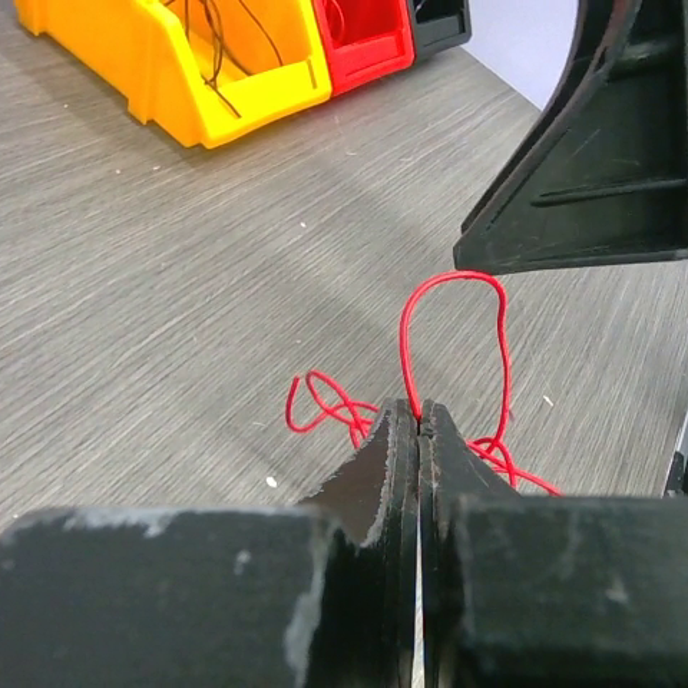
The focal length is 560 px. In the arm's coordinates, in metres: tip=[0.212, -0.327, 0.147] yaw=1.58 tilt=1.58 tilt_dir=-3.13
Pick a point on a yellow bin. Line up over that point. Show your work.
Yellow bin: pixel (245, 82)
Spot straight below the gripper: (300, 569)
Error right in the image ≈ -0.085 m
Error up in the image ≈ 0.260 m
Image right, in the arm's axes = (cos(yaw), sin(yaw)) = (cos(1.58), sin(1.58)) = (-0.009, 1.000)
Image up, in the arm's axes = (-sin(yaw), cos(yaw)) = (-1.000, -0.009)
Move = error right · image right + error up · image up = -0.085 · (-0.009, 1.000) + 0.260 · (-1.000, -0.009) = (-0.259, -0.087) m
New position = tip + move = (0.212, -0.327) + (-0.259, -0.087) = (-0.047, -0.414) m
Distance to move = √((-0.259)² + (-0.087)²) = 0.273 m
Lined up before moving (within 0.02 m)? 0.273 ≥ 0.02, so no
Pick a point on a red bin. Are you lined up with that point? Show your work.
Red bin: pixel (353, 29)
Spot straight below the gripper: (300, 569)
Error right in the image ≈ -0.028 m (measured in the arm's xy plane; from this camera angle, the point appears right of the landing spot)
Error up in the image ≈ 0.433 m
Image right, in the arm's axes = (cos(yaw), sin(yaw)) = (cos(1.58), sin(1.58)) = (-0.009, 1.000)
Image up, in the arm's axes = (-sin(yaw), cos(yaw)) = (-1.000, -0.009)
Move = error right · image right + error up · image up = -0.028 · (-0.009, 1.000) + 0.433 · (-1.000, -0.009) = (-0.433, -0.032) m
New position = tip + move = (0.212, -0.327) + (-0.433, -0.032) = (-0.221, -0.359) m
Distance to move = √((-0.433)² + (-0.032)²) = 0.434 m
Lined up (within 0.02 m)? 0.434 ≥ 0.02, so no
